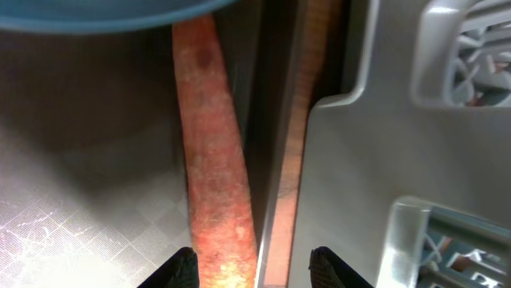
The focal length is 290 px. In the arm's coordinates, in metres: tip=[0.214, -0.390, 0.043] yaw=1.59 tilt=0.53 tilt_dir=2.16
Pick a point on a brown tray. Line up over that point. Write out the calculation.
Brown tray: pixel (54, 204)
Going straight down, the gripper lands at: (224, 235)
Error right in the picture ≈ -0.060 m
Error up in the picture ≈ 0.012 m
Picture right, in the arm's axes = (cos(yaw), sin(yaw)) = (cos(1.59), sin(1.59)) = (-0.019, 1.000)
Picture up, in the arm's axes = (-sin(yaw), cos(yaw)) = (-1.000, -0.019)
Move = error right × picture right + error up × picture up = -0.060 × (-0.019, 1.000) + 0.012 × (-1.000, -0.019) = (-0.011, -0.060) m
Goal = tip + move = (0.214, -0.390) + (-0.011, -0.060) = (0.203, -0.450) m
Distance to move = √((-0.011)² + (-0.060)²) = 0.061 m
Lined up to begin with (within 0.02 m)? 0.061 ≥ 0.02, so no
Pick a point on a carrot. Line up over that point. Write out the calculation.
Carrot: pixel (216, 169)
Going straight down, the gripper lands at: (224, 235)
Error right in the picture ≈ -0.002 m
Error up in the picture ≈ 0.026 m
Picture right, in the arm's axes = (cos(yaw), sin(yaw)) = (cos(1.59), sin(1.59)) = (-0.019, 1.000)
Picture up, in the arm's axes = (-sin(yaw), cos(yaw)) = (-1.000, -0.019)
Move = error right × picture right + error up × picture up = -0.002 × (-0.019, 1.000) + 0.026 × (-1.000, -0.019) = (-0.026, -0.002) m
Goal = tip + move = (0.214, -0.390) + (-0.026, -0.002) = (0.188, -0.392) m
Distance to move = √((-0.026)² + (-0.002)²) = 0.026 m
Lined up to begin with (within 0.02 m)? 0.026 ≥ 0.02, so no
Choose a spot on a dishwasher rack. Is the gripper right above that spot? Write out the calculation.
Dishwasher rack: pixel (382, 133)
Going straight down, the gripper lands at: (224, 235)
Error right in the picture ≈ 0.061 m
Error up in the picture ≈ 0.040 m
Picture right, in the arm's axes = (cos(yaw), sin(yaw)) = (cos(1.59), sin(1.59)) = (-0.019, 1.000)
Picture up, in the arm's axes = (-sin(yaw), cos(yaw)) = (-1.000, -0.019)
Move = error right × picture right + error up × picture up = 0.061 × (-0.019, 1.000) + 0.040 × (-1.000, -0.019) = (-0.041, 0.060) m
Goal = tip + move = (0.214, -0.390) + (-0.041, 0.060) = (0.173, -0.330) m
Distance to move = √((-0.041)² + 0.060²) = 0.073 m
Lined up (within 0.02 m)? 0.073 ≥ 0.02, so no
